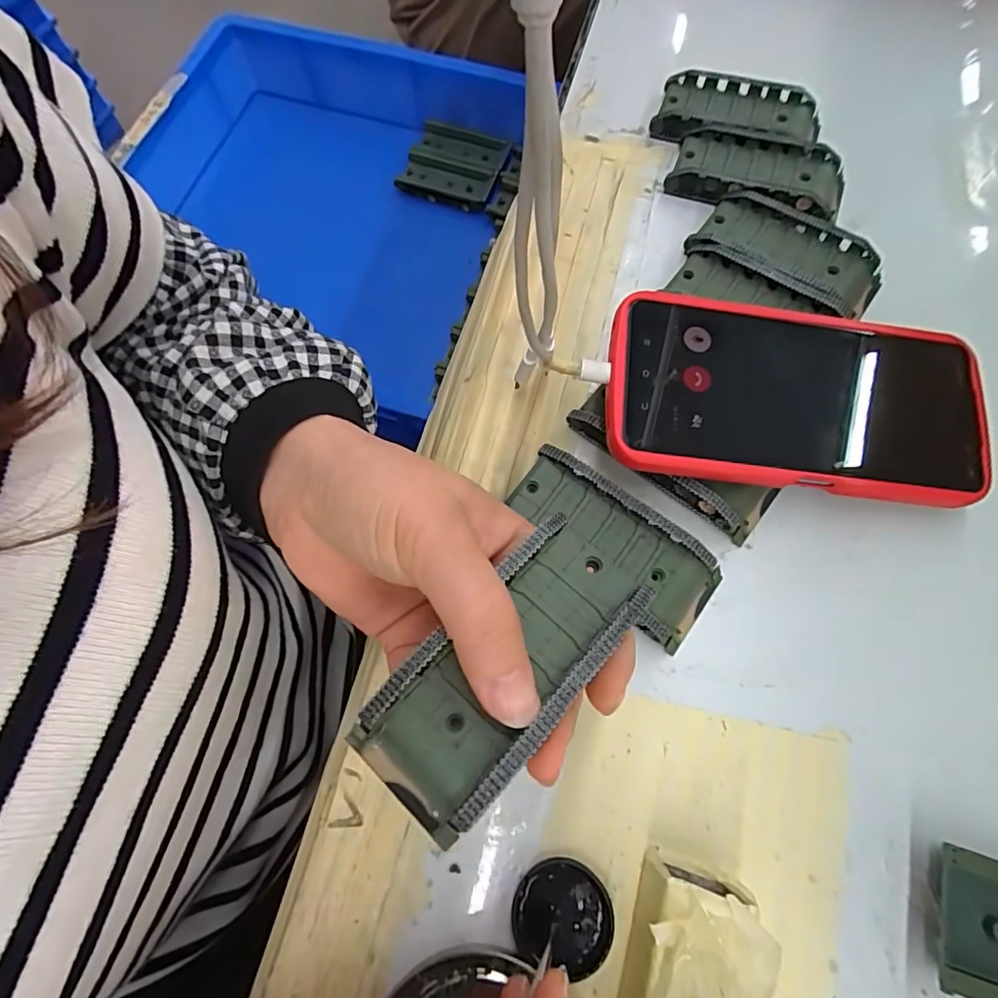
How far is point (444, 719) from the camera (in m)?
0.153
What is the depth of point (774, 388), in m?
0.231
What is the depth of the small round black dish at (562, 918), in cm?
19.4
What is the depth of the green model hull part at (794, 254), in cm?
28.3
